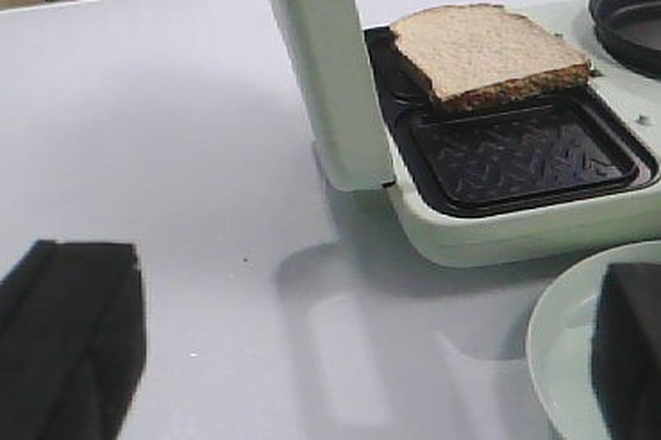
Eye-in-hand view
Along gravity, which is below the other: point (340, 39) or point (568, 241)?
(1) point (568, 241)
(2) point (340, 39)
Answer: (1) point (568, 241)
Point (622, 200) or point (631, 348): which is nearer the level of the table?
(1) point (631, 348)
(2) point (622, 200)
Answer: (2) point (622, 200)
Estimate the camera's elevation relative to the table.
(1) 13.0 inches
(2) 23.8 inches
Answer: (1) 13.0 inches
